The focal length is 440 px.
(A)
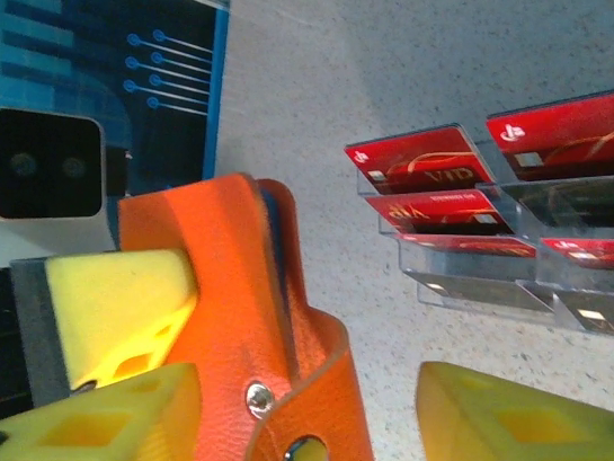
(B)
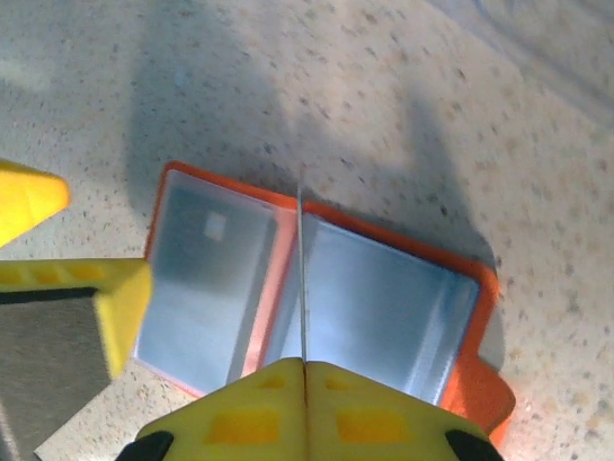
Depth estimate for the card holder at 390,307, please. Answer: approximately 15.5 cm
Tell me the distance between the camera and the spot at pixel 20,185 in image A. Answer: approximately 16.0 cm
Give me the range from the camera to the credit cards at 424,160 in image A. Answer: approximately 25.0 cm
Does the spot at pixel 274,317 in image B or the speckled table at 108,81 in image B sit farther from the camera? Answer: the speckled table at 108,81 in image B
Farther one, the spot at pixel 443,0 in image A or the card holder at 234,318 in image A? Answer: the spot at pixel 443,0 in image A
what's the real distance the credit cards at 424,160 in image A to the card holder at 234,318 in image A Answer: approximately 18.0 cm
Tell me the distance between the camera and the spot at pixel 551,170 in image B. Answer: approximately 13.3 cm
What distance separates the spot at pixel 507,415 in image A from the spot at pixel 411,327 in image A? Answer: approximately 31.3 cm
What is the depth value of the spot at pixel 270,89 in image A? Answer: approximately 58.4 cm
